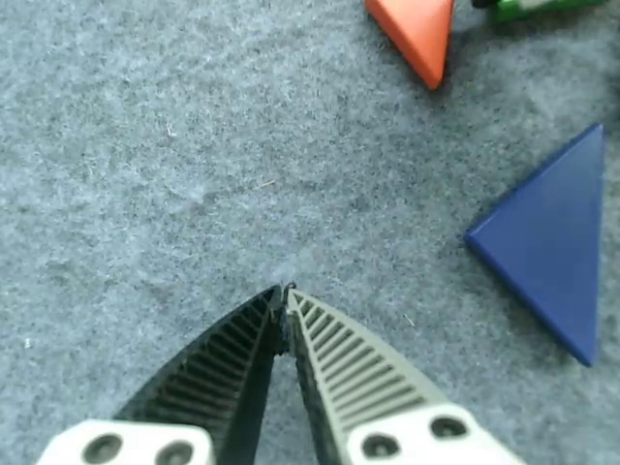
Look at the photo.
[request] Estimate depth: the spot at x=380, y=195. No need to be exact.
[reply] About 13cm
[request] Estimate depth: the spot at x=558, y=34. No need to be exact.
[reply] About 13cm
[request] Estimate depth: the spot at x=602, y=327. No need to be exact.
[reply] About 12cm
